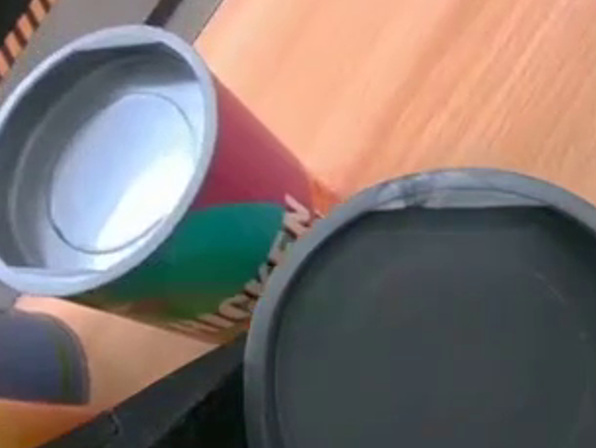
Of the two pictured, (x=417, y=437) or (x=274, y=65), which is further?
(x=274, y=65)

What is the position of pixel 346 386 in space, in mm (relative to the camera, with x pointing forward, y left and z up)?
(98, -8, -25)

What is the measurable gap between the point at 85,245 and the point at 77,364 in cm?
9.2

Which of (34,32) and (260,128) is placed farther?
(34,32)

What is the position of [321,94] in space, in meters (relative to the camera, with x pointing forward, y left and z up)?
(0.230, -0.009, 0.046)

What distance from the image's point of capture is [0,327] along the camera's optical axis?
0.204 m

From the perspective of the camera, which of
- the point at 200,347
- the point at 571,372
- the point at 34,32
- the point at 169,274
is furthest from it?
the point at 34,32

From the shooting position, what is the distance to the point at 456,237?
0.312ft

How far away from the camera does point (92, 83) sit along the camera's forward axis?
163 millimetres

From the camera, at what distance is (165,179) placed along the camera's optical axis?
0.145m

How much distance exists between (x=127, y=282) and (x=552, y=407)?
0.291ft

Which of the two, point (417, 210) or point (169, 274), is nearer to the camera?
point (417, 210)

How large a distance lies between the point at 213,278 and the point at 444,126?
96 mm

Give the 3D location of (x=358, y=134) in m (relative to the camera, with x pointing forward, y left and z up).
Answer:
(0.217, -0.021, 0.031)

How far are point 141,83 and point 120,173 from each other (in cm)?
2.2

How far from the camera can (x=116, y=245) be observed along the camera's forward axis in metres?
0.143

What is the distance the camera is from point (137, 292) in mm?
143

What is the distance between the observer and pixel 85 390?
225 millimetres

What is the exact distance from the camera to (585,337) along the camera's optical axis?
0.090 metres

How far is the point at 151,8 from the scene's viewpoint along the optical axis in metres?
1.817

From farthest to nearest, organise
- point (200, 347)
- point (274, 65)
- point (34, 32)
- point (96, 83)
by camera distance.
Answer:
point (34, 32)
point (274, 65)
point (200, 347)
point (96, 83)

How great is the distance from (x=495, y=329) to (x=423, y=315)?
0.011 metres

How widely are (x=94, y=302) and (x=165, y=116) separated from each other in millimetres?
44
